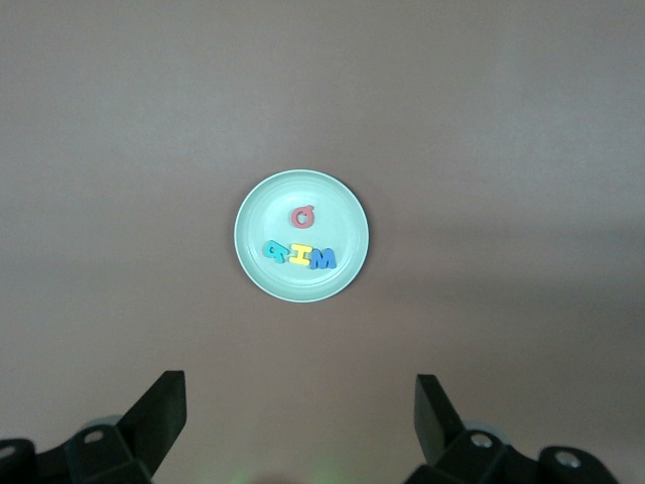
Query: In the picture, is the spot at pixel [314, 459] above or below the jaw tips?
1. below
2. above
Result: 1
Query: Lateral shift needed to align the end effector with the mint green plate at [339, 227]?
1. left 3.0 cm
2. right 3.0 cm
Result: 2
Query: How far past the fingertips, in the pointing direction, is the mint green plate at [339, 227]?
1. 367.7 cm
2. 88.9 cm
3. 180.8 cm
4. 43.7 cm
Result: 4
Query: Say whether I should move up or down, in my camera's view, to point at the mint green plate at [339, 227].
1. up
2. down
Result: 1
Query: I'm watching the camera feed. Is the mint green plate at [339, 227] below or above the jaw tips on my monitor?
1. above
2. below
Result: 1
